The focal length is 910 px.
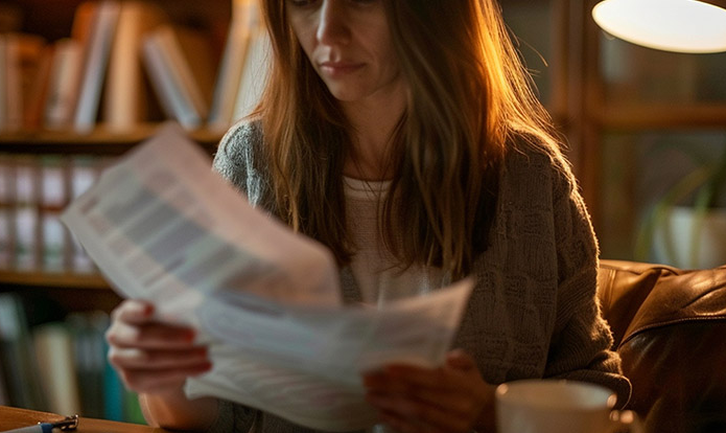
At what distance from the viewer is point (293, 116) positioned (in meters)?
1.24

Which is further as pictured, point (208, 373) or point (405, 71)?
point (405, 71)

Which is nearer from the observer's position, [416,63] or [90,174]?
[416,63]

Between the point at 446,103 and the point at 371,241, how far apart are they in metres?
0.21

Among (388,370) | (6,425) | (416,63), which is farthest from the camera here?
(416,63)

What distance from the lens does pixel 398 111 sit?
4.08 ft

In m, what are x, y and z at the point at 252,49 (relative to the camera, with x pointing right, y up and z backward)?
(-0.27, 0.40, -2.19)

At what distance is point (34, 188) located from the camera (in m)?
2.44

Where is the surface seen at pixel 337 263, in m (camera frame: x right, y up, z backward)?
(-0.03, -0.06, -1.19)

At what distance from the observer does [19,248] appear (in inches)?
97.3

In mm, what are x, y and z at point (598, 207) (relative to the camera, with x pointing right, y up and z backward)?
(524, 20, -2062)

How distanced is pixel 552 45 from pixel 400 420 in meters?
1.39

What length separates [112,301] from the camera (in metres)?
2.62

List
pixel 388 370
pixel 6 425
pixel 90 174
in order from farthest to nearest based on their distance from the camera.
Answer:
pixel 90 174 → pixel 6 425 → pixel 388 370

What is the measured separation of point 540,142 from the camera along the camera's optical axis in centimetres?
126

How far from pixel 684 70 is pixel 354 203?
3.53 ft

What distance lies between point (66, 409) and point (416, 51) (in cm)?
174

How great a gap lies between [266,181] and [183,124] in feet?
3.68

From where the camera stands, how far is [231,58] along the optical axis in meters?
2.24

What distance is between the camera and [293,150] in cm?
124

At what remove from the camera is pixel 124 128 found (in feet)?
7.65

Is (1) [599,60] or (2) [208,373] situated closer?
(2) [208,373]

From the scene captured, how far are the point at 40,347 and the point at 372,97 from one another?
5.23 ft
